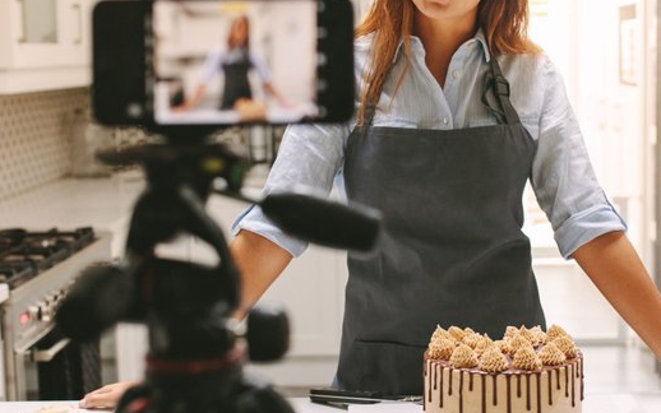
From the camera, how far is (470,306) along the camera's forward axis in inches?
61.9

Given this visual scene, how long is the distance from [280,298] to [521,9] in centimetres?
254

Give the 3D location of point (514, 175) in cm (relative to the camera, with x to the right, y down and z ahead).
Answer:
(29, -5, 160)

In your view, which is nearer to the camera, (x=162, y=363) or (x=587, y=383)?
(x=162, y=363)

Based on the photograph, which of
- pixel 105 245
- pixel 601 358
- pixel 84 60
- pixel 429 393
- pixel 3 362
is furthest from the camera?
pixel 601 358

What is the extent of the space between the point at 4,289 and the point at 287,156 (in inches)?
43.0

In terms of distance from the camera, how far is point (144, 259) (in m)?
0.58

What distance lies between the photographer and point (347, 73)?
1.94 feet

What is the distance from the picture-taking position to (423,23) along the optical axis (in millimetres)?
1677

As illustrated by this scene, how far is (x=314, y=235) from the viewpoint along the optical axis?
0.57 meters

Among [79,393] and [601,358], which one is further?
[601,358]

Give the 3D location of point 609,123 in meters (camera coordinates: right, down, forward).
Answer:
(1.39, -0.42, 5.13)

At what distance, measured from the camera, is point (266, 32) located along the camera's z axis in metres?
0.57

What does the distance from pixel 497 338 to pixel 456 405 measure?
1.55 ft

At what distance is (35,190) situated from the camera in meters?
4.09

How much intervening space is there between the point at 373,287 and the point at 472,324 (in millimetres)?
161

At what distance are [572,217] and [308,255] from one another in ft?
8.56

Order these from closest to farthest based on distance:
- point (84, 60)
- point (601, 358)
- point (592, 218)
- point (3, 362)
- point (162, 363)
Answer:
point (162, 363), point (592, 218), point (3, 362), point (84, 60), point (601, 358)

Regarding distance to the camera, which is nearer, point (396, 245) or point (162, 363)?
point (162, 363)

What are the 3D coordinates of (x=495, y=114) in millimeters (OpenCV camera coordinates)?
(260, -145, 1628)

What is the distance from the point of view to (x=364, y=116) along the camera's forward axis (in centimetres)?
164

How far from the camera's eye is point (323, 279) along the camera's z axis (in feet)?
13.4

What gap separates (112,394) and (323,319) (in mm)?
2810
